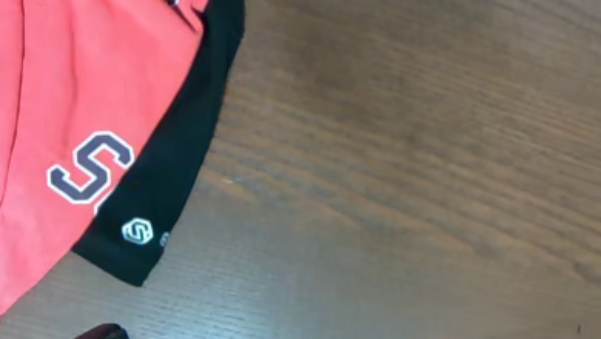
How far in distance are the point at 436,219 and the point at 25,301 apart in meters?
0.28

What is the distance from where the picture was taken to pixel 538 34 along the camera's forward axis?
1.226 feet

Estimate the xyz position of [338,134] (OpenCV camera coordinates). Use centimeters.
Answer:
(2.9, -2.5, 36.2)

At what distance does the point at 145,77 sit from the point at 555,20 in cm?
31.1

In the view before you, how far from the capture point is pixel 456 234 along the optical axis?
0.36 meters

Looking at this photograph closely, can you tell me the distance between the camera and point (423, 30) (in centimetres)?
37.2

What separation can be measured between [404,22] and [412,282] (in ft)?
0.64

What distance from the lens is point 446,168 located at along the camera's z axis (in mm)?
362

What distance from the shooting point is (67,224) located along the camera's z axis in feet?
1.11

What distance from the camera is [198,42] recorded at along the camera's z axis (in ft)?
1.14

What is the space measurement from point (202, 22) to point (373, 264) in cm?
20.4

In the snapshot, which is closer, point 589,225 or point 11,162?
point 11,162

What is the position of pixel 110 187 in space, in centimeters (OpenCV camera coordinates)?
(-12.1, 1.2, 34.4)

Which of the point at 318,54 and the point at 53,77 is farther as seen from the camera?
the point at 318,54

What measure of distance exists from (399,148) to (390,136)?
11 mm

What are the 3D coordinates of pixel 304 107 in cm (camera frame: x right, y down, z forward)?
(0.4, -4.5, 36.4)

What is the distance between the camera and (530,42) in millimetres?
373

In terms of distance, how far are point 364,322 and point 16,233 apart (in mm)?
231

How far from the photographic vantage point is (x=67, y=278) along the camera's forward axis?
349 mm

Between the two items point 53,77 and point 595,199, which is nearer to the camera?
point 53,77

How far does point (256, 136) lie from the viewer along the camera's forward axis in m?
0.36
